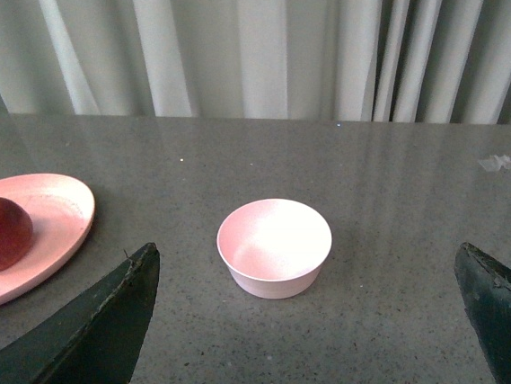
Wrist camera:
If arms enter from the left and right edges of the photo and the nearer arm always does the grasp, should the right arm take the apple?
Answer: no
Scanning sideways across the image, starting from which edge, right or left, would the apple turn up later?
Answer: right
